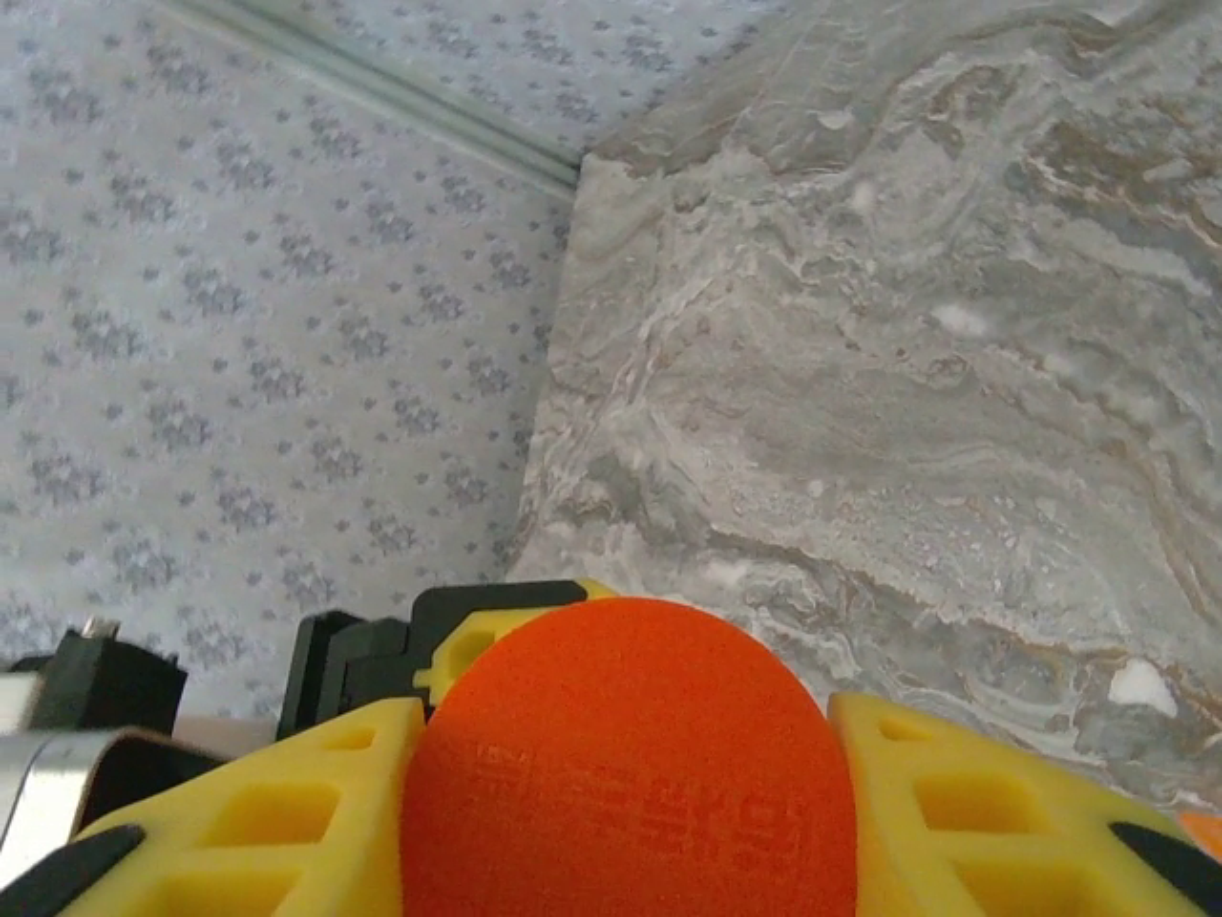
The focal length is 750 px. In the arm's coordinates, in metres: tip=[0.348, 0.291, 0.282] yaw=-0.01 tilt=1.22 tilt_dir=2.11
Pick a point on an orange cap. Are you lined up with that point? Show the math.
Orange cap: pixel (625, 763)
Going straight down, the gripper lands at: (622, 741)
Offset right in the picture ≈ 0.014 m
Offset up in the picture ≈ -0.005 m
Picture right, in the arm's axes = (cos(yaw), sin(yaw)) = (cos(-0.01), sin(-0.01)) = (1.000, -0.010)
Picture up, in the arm's axes = (-sin(yaw), cos(yaw)) = (0.010, 1.000)
Move = offset right × picture right + offset up × picture up = 0.014 × (1.000, -0.010) + (-0.005) × (0.010, 1.000) = (0.014, -0.005) m
Goal = tip + move = (0.348, 0.291) + (0.014, -0.005) = (0.362, 0.286) m
Distance to move = √(0.014² + (-0.005)²) = 0.015 m
Lined up (within 0.02 m)? 0.015 < 0.02, so yes
